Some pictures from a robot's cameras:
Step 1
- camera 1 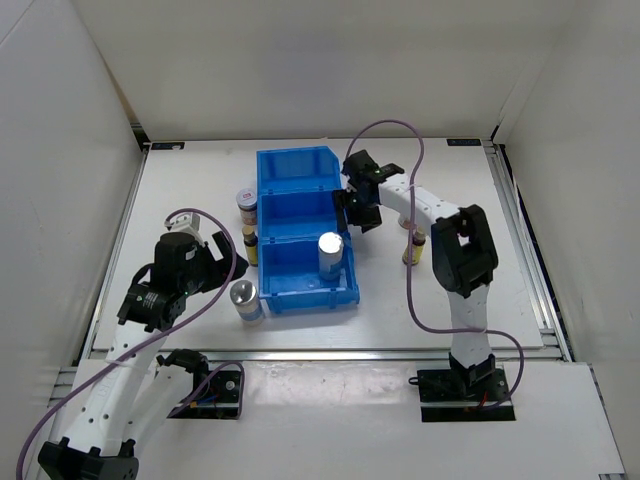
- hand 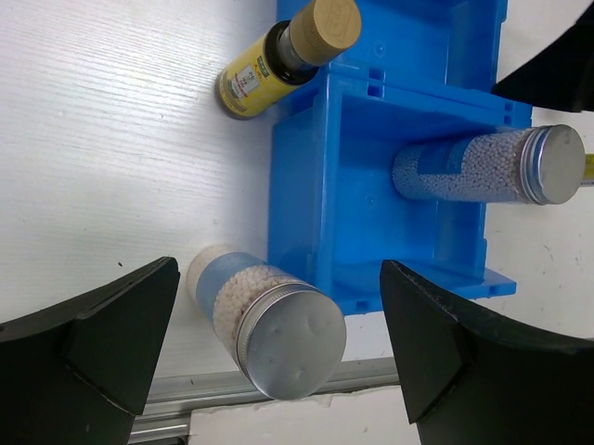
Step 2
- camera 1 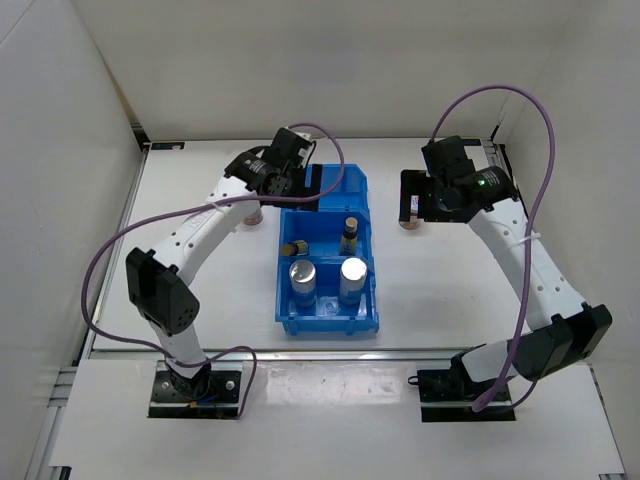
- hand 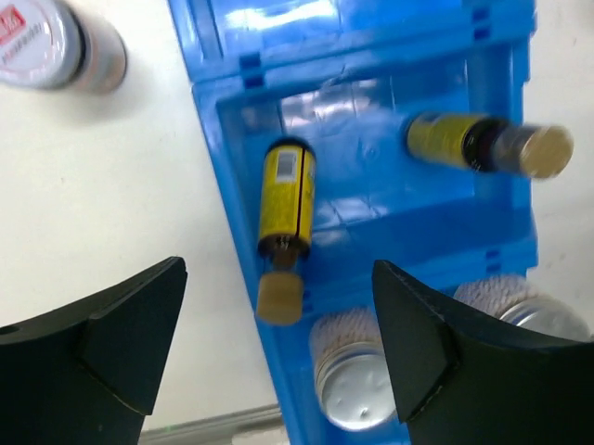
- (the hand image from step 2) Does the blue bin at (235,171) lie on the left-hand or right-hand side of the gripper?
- Left.
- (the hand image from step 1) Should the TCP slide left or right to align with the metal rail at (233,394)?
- Left.
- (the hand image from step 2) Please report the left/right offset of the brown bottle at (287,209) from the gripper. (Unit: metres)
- 0.003 m right.
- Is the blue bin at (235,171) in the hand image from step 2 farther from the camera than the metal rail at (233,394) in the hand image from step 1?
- No.
